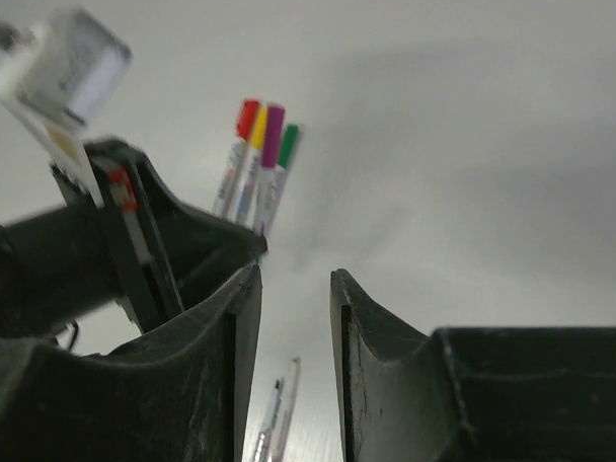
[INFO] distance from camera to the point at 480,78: 0.330 m
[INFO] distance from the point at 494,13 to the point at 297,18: 0.186 m
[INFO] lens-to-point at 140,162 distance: 0.188 m
